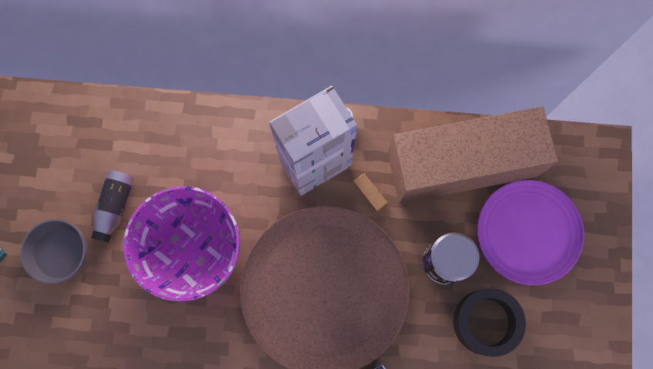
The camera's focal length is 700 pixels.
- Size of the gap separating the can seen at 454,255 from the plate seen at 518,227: 1.0 inches
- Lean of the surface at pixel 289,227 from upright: 63 degrees
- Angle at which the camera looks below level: 79 degrees
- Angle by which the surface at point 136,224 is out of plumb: 7 degrees
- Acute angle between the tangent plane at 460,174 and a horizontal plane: 0 degrees
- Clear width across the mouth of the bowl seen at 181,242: 6.8 inches
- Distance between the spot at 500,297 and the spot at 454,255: 4.7 inches
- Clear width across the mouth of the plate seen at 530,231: 6.9 inches
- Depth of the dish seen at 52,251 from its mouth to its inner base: 1.2 inches
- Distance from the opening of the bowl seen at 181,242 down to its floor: 3.7 inches
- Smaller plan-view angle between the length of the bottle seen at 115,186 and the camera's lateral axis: 76 degrees
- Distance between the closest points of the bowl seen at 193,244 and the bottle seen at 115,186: 2.0 inches
